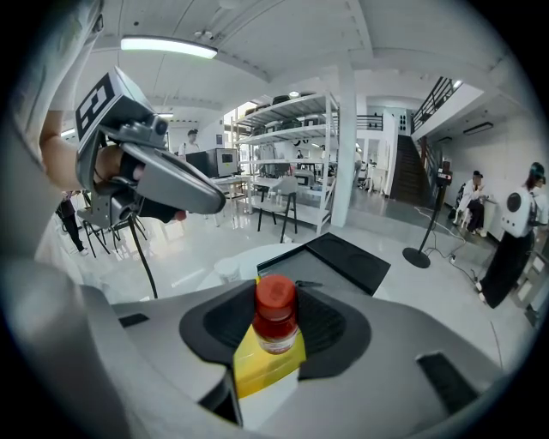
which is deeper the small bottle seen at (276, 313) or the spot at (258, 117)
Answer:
The spot at (258, 117).
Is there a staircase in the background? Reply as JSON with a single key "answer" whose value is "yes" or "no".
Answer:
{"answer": "yes"}
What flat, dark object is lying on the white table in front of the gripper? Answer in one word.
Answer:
Tray
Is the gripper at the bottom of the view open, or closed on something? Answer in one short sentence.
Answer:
The gripper is closed on something.
